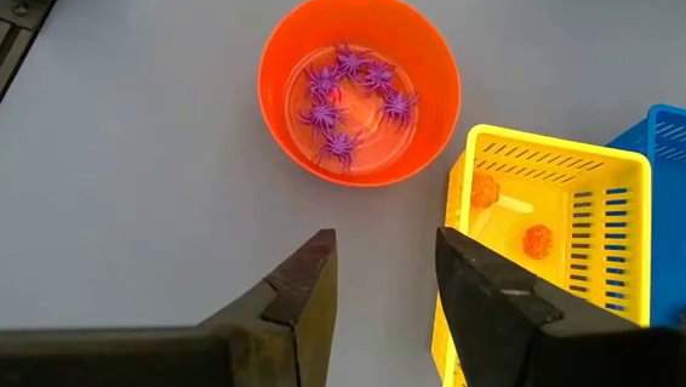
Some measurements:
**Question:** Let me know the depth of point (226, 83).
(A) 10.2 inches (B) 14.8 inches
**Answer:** (A) 10.2 inches

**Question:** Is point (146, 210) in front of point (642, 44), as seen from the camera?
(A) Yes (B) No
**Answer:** (A) Yes

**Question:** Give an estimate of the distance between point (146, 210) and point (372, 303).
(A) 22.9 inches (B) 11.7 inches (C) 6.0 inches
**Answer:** (C) 6.0 inches

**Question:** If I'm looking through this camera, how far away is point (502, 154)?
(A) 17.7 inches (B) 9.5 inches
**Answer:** (B) 9.5 inches

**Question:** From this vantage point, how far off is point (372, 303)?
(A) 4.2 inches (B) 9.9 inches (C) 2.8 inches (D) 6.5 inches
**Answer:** (B) 9.9 inches

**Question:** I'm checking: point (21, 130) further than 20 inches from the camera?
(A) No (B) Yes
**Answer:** (A) No

